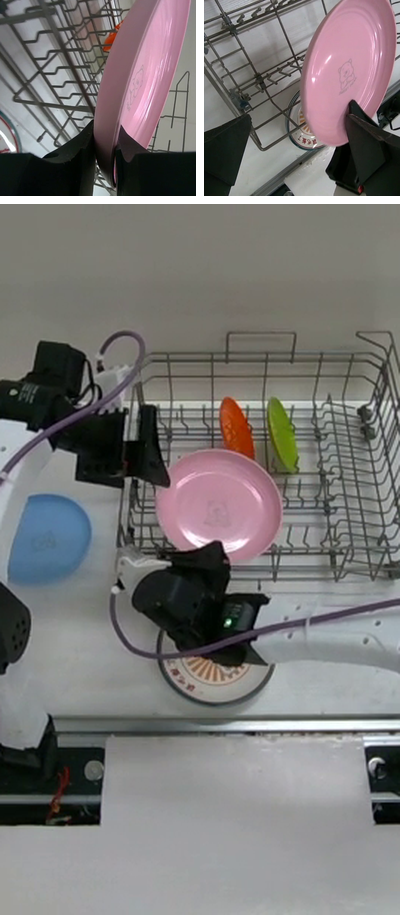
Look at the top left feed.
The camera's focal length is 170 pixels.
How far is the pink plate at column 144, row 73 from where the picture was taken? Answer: About 18.6 centimetres.
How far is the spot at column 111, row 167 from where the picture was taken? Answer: About 9.9 centimetres.
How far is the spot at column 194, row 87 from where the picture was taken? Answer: About 63.5 centimetres.
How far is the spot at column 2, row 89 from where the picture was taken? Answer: About 24.3 centimetres.
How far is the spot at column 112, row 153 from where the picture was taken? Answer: About 9.5 centimetres.
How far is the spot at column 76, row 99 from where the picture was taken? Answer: About 39.4 centimetres.
